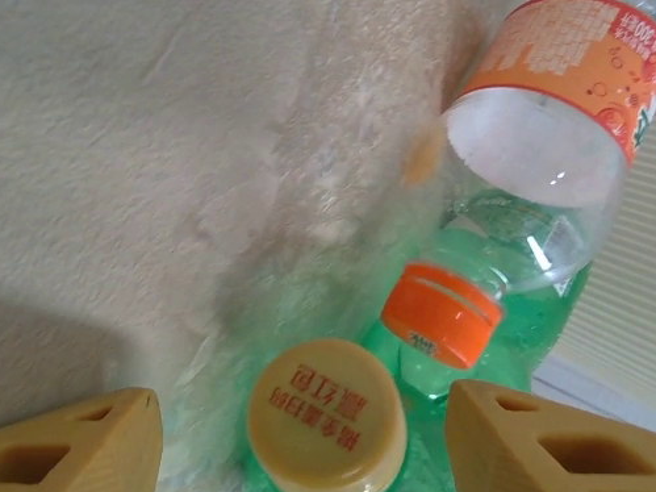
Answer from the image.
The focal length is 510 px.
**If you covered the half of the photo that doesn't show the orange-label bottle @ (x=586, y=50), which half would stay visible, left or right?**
right

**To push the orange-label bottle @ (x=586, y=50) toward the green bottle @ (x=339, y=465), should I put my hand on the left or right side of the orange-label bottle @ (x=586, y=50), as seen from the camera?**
right

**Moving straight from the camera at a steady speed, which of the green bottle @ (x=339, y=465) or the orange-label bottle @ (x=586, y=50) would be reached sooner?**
the green bottle

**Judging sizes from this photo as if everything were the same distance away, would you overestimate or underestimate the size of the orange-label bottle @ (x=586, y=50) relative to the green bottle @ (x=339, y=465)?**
underestimate

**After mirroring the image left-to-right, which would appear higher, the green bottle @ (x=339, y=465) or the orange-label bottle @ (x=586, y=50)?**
the orange-label bottle

